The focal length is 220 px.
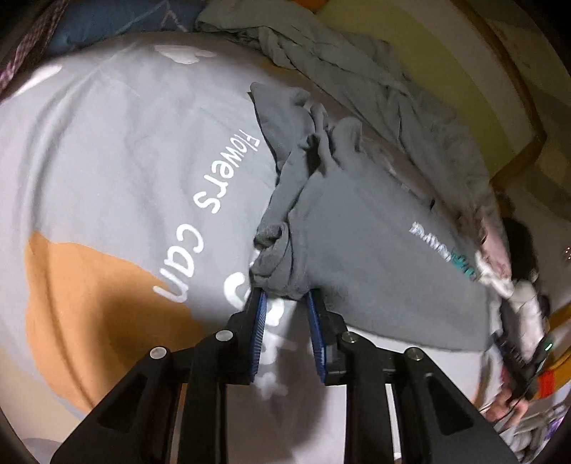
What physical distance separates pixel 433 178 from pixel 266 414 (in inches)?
27.21

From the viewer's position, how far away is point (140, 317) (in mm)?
76

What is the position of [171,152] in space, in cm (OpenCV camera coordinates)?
(-7.6, -5.7, 12.5)

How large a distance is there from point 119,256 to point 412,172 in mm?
613

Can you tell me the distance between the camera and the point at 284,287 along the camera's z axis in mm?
115

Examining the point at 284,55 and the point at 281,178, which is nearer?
the point at 281,178

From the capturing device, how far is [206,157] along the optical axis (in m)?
0.139

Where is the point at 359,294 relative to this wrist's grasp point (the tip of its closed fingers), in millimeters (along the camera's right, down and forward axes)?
(52, 4, 12)

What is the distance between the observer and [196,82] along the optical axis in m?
0.191

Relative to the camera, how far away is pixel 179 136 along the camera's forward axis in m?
0.135

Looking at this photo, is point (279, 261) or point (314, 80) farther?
point (314, 80)

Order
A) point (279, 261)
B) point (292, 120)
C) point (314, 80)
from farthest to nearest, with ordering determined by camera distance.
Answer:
point (314, 80), point (292, 120), point (279, 261)

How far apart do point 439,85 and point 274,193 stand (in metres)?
1.202

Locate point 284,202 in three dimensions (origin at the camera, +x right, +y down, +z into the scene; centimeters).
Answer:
(0.0, -2.5, 15.1)

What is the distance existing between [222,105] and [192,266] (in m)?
0.175

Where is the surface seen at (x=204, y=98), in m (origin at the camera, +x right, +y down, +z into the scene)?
(-0.082, -0.142, 0.180)

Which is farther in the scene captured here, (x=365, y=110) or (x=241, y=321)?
(x=365, y=110)

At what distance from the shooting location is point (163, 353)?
63 millimetres

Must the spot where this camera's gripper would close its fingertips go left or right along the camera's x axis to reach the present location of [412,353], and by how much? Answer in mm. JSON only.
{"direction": "right", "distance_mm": 49}

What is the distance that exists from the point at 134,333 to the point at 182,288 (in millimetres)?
32

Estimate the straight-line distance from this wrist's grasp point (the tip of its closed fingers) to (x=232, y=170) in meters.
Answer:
0.091

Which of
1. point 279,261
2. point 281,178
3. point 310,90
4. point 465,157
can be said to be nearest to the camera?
point 279,261

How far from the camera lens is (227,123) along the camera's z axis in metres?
0.174

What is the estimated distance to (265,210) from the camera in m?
0.143

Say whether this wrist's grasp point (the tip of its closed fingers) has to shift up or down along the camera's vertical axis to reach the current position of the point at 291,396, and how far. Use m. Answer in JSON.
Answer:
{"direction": "down", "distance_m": 0.047}

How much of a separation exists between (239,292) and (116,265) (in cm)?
6.3

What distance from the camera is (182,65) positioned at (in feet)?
0.659
